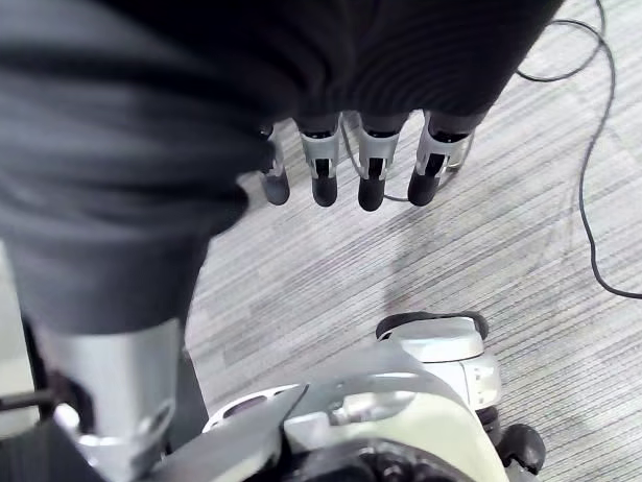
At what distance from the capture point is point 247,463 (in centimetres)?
9.8

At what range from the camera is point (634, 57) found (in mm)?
571

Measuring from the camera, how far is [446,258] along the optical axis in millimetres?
583

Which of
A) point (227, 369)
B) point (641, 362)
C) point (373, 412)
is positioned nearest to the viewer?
point (373, 412)

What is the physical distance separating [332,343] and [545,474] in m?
0.386

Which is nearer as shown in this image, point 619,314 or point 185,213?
point 185,213

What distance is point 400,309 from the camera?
58.2 cm

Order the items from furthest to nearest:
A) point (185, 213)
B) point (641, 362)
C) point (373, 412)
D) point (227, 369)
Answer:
point (227, 369) > point (641, 362) > point (373, 412) > point (185, 213)

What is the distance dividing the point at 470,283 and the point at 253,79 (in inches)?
23.21

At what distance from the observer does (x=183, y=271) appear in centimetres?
6.2

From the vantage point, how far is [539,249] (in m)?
0.548

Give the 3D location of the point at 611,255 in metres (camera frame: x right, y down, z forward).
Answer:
(0.475, 0.023, 0.517)

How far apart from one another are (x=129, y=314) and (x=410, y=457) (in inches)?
4.28

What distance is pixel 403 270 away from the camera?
597mm

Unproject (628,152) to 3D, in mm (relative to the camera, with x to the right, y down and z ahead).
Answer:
(525, -150, 543)

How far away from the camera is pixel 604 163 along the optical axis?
55.0 centimetres

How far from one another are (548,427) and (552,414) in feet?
0.067

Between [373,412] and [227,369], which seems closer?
[373,412]

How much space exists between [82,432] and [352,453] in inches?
3.40

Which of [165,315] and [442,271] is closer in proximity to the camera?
[165,315]

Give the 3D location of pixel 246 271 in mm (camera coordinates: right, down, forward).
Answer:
(-160, 67, 676)

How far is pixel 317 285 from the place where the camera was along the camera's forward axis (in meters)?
0.632

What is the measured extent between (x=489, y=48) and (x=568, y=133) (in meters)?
0.668
